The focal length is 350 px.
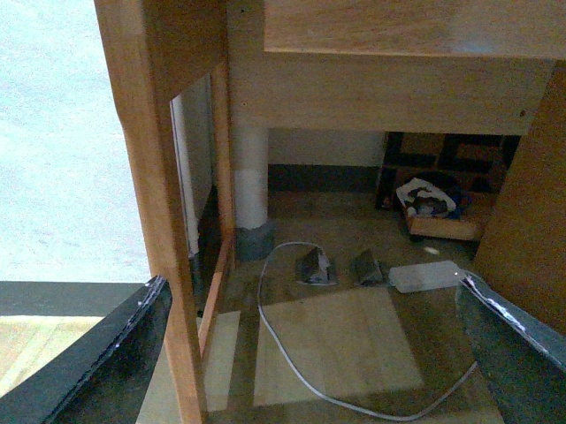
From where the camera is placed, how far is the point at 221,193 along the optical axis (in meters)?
0.852

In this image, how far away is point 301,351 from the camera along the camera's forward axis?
29.95 inches

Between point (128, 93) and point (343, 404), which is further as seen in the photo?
point (343, 404)

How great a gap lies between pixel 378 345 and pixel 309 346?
6.00 inches

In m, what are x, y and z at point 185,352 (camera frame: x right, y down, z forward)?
(-0.134, 0.185, 0.483)

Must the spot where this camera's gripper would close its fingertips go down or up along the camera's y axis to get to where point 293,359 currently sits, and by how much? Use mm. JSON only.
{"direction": "down", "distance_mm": 279}

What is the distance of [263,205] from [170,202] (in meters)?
0.600

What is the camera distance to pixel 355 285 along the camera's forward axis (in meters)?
0.892

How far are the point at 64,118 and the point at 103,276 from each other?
43.0 cm

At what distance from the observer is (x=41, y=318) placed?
958 mm

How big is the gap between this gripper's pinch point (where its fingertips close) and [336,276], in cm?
83.3

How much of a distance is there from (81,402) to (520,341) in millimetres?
89

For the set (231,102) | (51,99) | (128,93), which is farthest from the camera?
(231,102)

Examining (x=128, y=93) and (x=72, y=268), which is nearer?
(x=128, y=93)

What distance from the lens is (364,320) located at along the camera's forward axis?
82.3cm

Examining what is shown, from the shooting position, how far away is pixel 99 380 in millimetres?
68

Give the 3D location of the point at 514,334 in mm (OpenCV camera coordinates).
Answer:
(51, 26, 77)

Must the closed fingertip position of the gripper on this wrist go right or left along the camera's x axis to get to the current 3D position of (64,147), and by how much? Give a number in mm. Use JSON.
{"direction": "left", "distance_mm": 426}

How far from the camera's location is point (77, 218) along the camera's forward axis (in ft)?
2.571

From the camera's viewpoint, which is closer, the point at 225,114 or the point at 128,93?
the point at 128,93

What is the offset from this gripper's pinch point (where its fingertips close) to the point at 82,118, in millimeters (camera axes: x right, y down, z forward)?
(-369, -199, 528)

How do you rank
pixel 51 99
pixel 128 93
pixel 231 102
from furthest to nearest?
pixel 231 102 > pixel 51 99 > pixel 128 93

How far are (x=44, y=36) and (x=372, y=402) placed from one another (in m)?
0.848

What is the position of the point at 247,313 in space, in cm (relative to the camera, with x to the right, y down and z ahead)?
(-8.4, 22.7, 83.4)

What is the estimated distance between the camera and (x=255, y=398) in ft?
2.222

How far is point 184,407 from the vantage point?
55.2 centimetres

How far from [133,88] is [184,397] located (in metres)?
0.457
